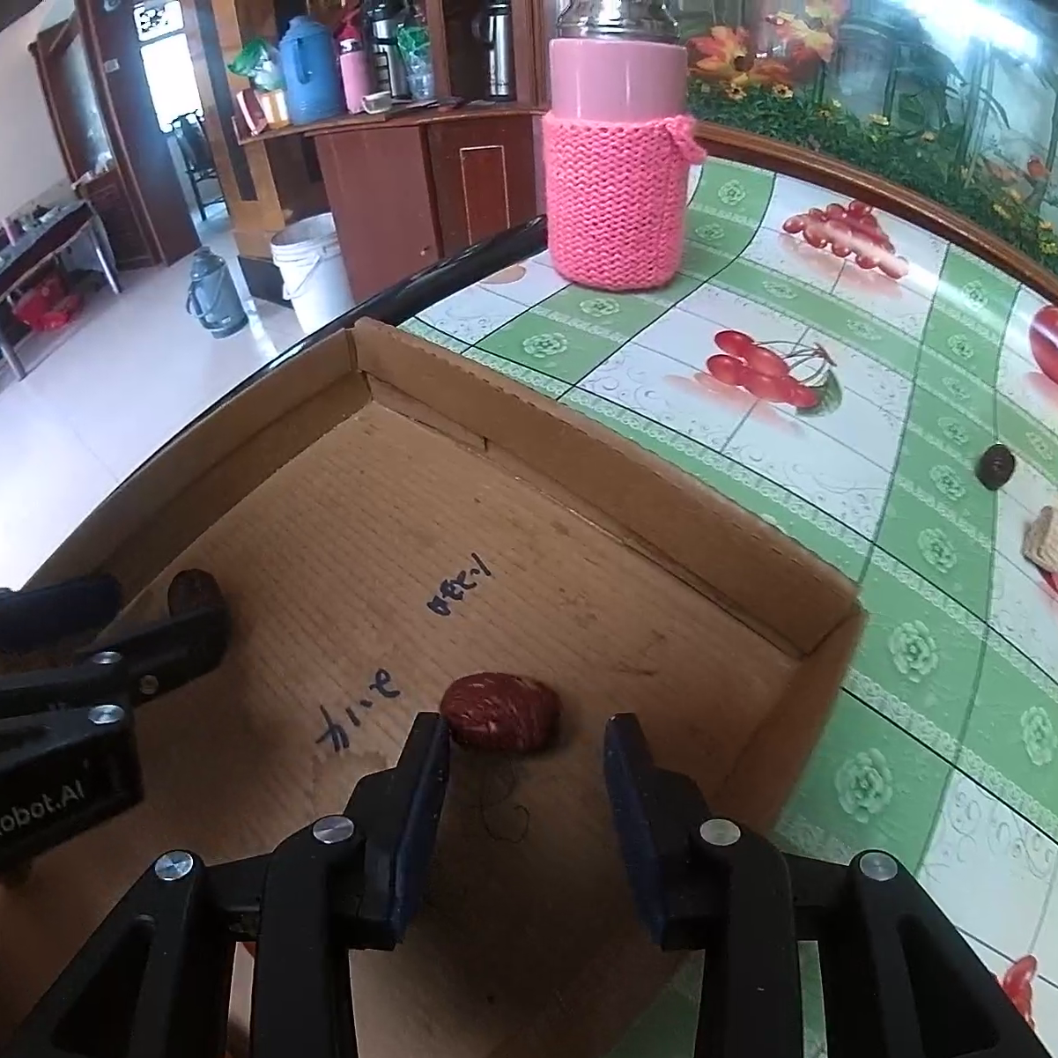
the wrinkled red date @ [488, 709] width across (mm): 19
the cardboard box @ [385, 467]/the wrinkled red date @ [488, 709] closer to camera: wrinkled red date
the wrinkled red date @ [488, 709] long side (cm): 2.8
